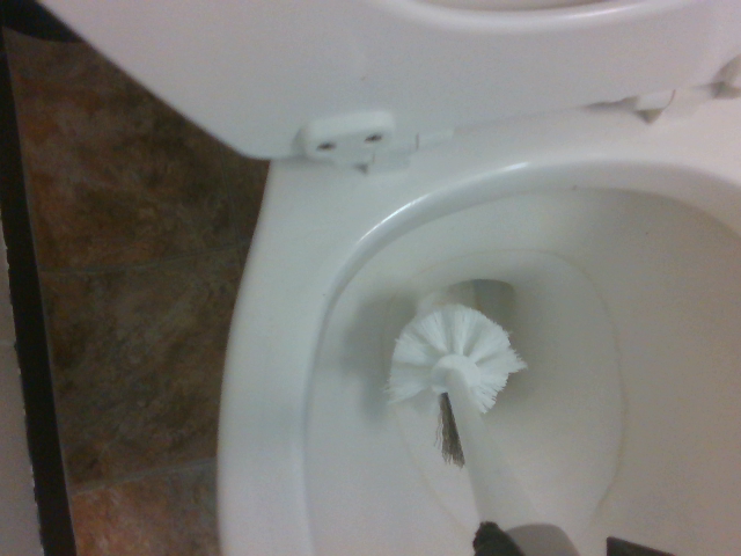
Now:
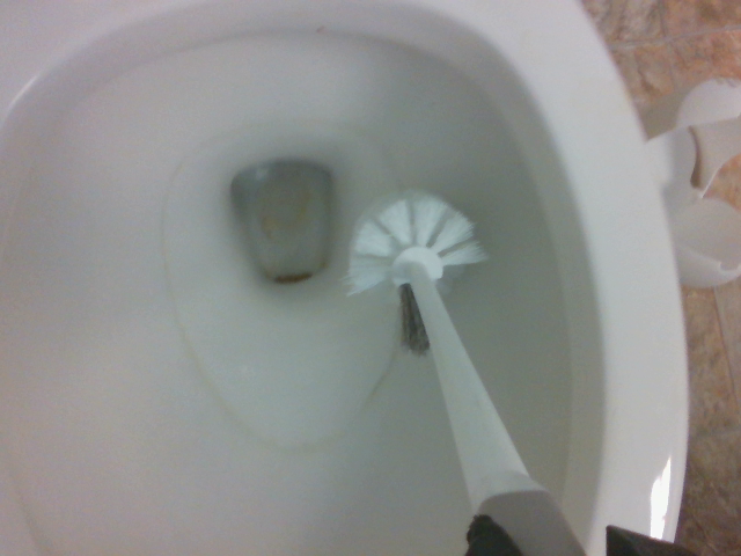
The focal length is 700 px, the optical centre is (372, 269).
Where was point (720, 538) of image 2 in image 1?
out of view
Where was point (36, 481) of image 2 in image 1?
out of view
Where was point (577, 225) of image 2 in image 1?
out of view
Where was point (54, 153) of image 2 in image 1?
[343, 294]
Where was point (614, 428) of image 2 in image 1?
out of view
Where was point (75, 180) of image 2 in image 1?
[347, 315]
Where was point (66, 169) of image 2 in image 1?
[345, 307]
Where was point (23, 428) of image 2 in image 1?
out of view
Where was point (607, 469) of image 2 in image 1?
out of view
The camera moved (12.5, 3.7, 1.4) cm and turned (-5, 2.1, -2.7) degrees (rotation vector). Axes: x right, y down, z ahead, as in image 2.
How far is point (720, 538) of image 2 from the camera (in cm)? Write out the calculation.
In image 1: out of view, so can't triangulate
Estimated depth ≈ 68.0 cm
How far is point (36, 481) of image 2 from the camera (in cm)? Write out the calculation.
In image 1: out of view, so can't triangulate
Estimated depth ≈ 33.4 cm
